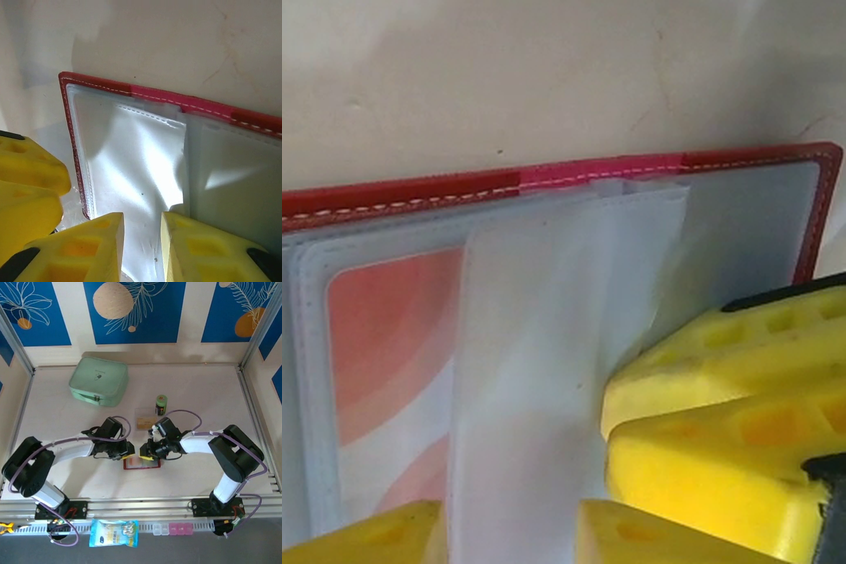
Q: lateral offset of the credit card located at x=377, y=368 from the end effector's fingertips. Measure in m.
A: 0.020 to the left
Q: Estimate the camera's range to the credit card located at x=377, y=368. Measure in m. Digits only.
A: 0.098
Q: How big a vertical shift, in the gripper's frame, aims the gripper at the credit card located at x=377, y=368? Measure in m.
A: 0.019 up
